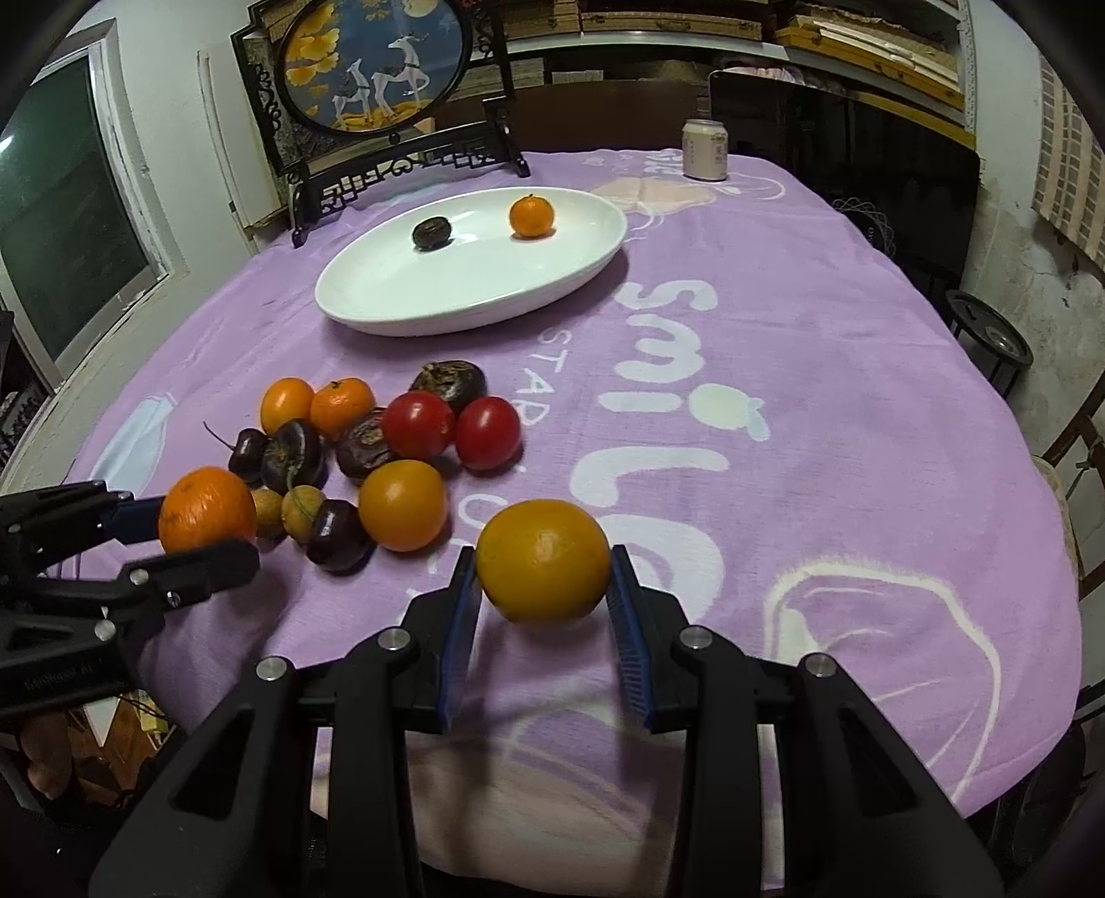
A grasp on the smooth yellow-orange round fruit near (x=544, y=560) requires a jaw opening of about 3.5 cm.
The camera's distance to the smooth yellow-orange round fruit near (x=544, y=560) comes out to 10.0 cm.
